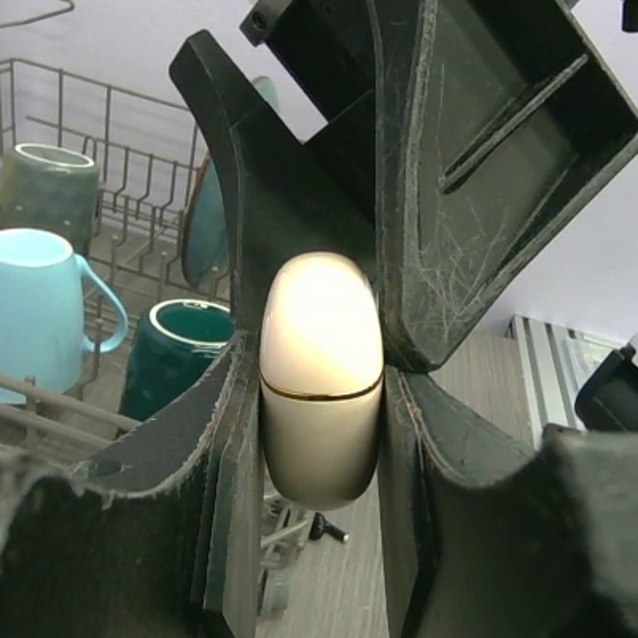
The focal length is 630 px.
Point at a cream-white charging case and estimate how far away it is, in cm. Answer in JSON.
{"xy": [322, 344], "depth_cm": 10.5}
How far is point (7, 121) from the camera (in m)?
0.770
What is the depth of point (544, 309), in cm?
79.4
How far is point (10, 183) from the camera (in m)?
0.560
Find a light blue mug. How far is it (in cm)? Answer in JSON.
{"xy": [27, 276], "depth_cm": 40.4}
